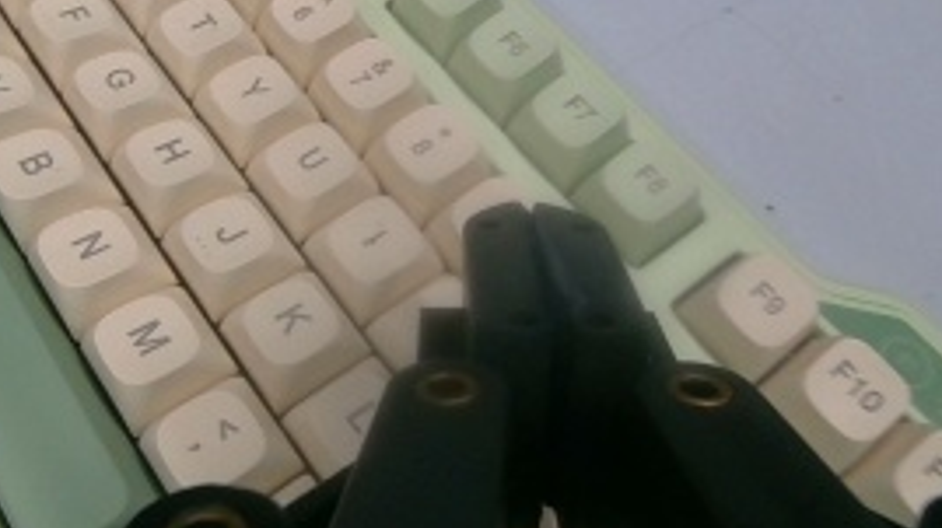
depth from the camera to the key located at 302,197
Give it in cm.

12.9 cm.

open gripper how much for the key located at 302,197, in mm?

17 mm.

